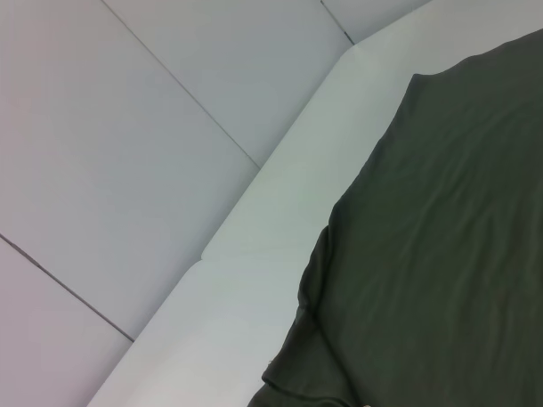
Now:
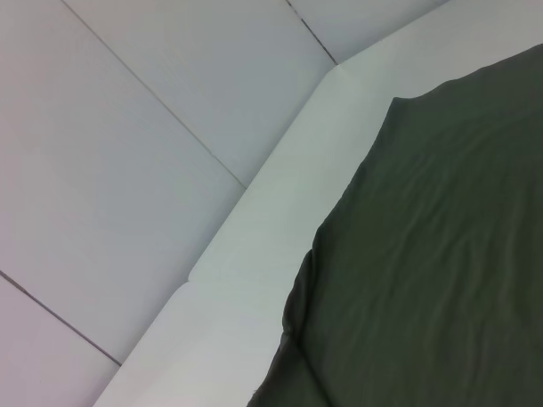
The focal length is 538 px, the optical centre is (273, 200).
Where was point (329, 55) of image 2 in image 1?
[346, 35]
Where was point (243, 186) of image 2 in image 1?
[257, 166]
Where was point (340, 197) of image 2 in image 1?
[357, 174]
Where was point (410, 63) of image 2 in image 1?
[431, 41]
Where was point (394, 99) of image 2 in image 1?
[414, 75]
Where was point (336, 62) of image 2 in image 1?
[353, 42]
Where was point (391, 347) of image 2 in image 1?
[410, 320]
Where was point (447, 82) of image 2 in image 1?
[469, 57]
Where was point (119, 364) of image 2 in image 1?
[132, 340]
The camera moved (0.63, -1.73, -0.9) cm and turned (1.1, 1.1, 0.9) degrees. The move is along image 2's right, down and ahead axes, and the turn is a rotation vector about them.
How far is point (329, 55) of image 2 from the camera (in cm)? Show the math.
In image 1: (346, 35)
Lens distortion: small
Corrected for the turn = (346, 35) rotated by (-1.1, -1.1, -0.9) degrees = (333, 46)
Shift in y = 46 - 55 = -9 px, too small to triangulate
Depth ~ 119.8 cm
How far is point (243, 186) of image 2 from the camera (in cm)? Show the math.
In image 1: (257, 166)
Lens distortion: small
Corrected for the turn = (257, 166) rotated by (-1.1, -1.1, -0.9) degrees = (246, 177)
Shift in y = 177 - 186 = -9 px, too small to triangulate
Depth ~ 103.3 cm
